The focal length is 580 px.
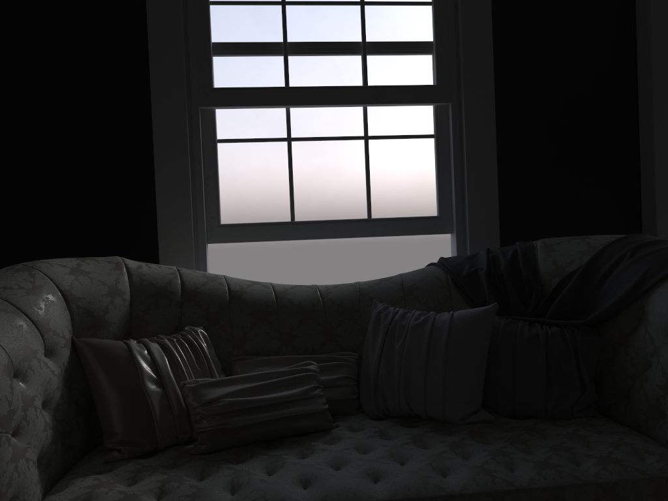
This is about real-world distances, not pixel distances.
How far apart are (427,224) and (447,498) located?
1842 mm

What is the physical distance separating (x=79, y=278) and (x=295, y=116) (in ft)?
4.89

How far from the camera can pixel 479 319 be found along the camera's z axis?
226 centimetres

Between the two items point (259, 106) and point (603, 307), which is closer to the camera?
point (603, 307)

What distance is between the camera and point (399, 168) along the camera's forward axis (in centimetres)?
324

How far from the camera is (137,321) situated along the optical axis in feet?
7.82

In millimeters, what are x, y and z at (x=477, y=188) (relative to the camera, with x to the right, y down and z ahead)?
(788, -403, 3182)

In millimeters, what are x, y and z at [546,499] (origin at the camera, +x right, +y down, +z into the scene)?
(608, 680, 1657)

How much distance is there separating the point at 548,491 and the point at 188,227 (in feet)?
6.90

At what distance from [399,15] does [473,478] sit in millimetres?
2473

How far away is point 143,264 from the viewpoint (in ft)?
8.31

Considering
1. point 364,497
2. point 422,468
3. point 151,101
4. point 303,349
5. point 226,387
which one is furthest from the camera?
point 151,101

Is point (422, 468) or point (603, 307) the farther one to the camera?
point (603, 307)

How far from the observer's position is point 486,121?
3179 mm

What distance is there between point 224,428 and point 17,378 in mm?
658

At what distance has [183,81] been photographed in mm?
2999

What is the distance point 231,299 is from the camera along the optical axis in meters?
2.54

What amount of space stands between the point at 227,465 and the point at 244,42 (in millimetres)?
2208

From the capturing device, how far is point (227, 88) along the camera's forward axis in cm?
306

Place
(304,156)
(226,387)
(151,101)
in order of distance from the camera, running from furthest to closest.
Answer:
1. (304,156)
2. (151,101)
3. (226,387)

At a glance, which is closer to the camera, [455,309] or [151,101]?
[455,309]

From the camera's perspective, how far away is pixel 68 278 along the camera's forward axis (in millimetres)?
2188

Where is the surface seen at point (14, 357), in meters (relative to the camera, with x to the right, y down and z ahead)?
(-0.97, 0.29, 1.75)
